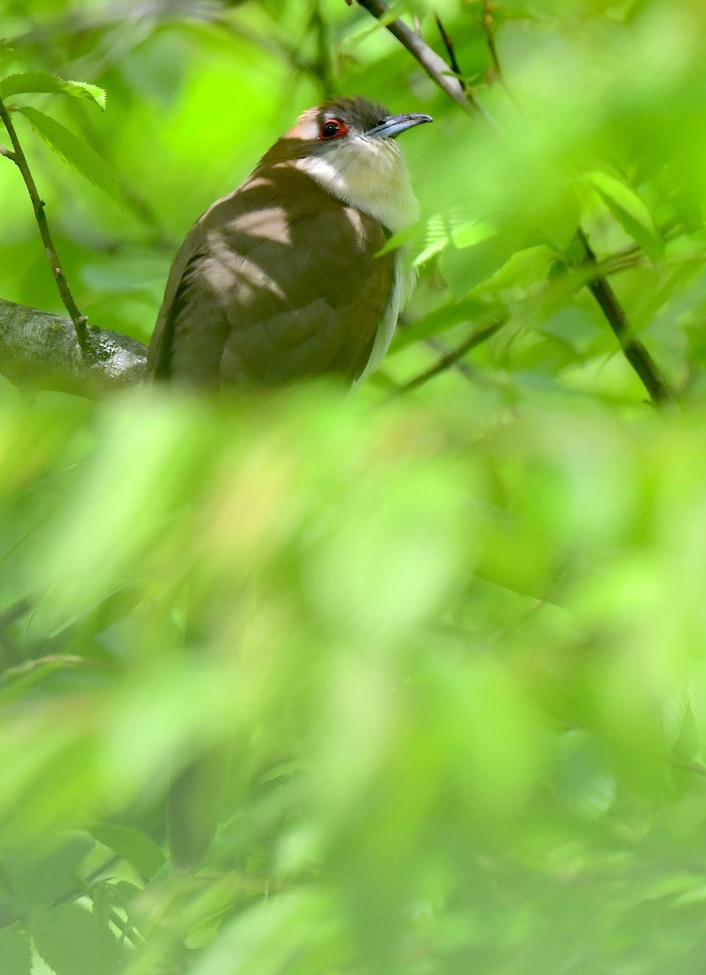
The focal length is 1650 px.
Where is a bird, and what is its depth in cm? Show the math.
Position in the image: (288, 313)
Opposite edges: (171, 857), (335, 102)
Size in pixels = √((335 − 171)² + (857 − 102)²) = 773 px
True size ≈ 27.0 cm
Distance from the camera = focal length × true size / size in pixels = 1650 × 27.0 / 773 = 57.6 cm
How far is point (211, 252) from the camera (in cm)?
56.9
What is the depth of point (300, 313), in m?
0.565
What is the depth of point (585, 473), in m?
0.331
